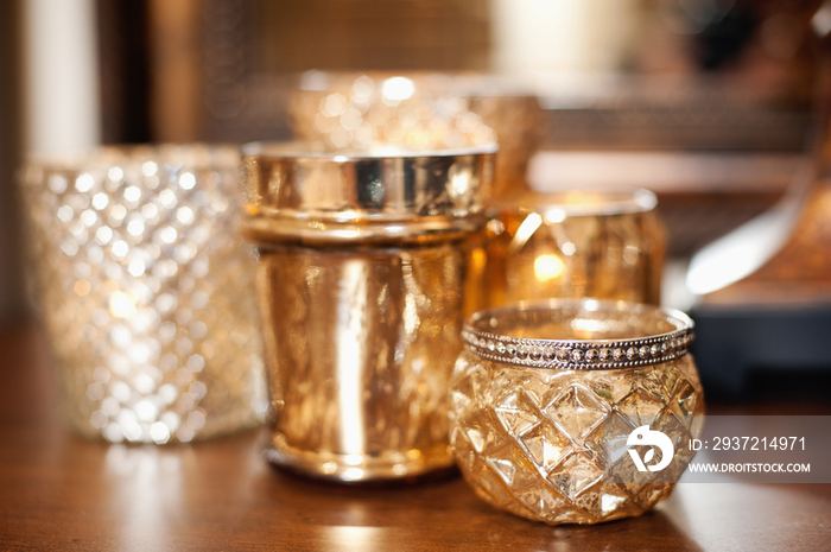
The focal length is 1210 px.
<question>From this vantage point, how far off is the silver beaded votive holder near (145, 292)? In centimeters, please. Tell me briefly.</question>
<answer>Roughly 41.2 cm from the viewpoint.</answer>
<question>How long is the silver beaded votive holder near (145, 292) please? In centimeters, please. Tell me briefly.</question>
<answer>Around 10.5 cm, longest side.</answer>
<question>The small gold votive near (362, 300): how long? In centimeters, please. Tell me briefly.</question>
<answer>10.1 cm, roughly.</answer>
<question>Please tell me the depth of the small gold votive near (362, 300) as seen from the camera. In centimeters, please. Answer in a sentence.</question>
<answer>It's 36.6 cm away.</answer>
<question>Give the 3D distance separating the small gold votive near (362, 300) and the silver beaded votive holder near (145, 292). In centimeters, please. Tell me briefly.</question>
<answer>approx 9.0 cm</answer>
